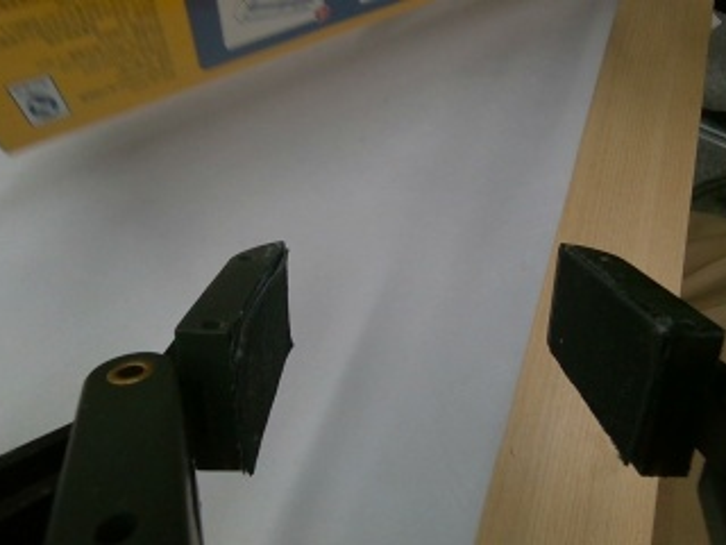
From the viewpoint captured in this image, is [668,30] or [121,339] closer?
[121,339]

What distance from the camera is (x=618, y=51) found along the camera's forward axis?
30.1cm

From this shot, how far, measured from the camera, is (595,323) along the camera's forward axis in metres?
0.088

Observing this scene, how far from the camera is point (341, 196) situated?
0.704ft

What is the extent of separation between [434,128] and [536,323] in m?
0.103

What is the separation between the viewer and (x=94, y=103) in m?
0.185

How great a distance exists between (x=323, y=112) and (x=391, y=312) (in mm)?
100

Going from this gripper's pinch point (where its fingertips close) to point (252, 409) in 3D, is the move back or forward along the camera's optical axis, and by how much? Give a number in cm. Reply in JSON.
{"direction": "back", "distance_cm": 3.0}

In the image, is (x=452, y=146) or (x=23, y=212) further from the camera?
(x=452, y=146)

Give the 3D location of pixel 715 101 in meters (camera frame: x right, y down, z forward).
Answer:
(0.884, -0.429, 1.206)

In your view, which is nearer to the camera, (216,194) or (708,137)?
(216,194)

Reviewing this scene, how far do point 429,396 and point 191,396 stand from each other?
0.129 metres

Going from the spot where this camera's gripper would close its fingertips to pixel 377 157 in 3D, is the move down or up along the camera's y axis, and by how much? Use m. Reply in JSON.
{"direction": "up", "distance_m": 0.054}

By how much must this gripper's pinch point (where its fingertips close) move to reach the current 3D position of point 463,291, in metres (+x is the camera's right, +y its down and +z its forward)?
(0.031, 0.006, 0.095)

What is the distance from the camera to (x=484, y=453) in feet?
0.603

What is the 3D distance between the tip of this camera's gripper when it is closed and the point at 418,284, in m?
0.094

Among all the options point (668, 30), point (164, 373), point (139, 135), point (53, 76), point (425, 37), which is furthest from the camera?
point (668, 30)

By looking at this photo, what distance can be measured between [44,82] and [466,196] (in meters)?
0.168

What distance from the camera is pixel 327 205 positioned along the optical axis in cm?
21.2

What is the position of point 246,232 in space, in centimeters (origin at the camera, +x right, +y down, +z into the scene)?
(-4.8, -1.6, 20.2)

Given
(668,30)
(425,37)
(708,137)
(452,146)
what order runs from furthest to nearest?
(708,137) > (668,30) > (425,37) > (452,146)

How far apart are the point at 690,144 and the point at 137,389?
32.4 cm

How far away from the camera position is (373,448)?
17.9cm

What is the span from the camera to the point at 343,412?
0.183m

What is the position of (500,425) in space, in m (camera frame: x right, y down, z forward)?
(0.053, 0.059, 0.188)

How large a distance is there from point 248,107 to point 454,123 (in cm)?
9.8

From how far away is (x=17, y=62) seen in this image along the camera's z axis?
0.159 meters
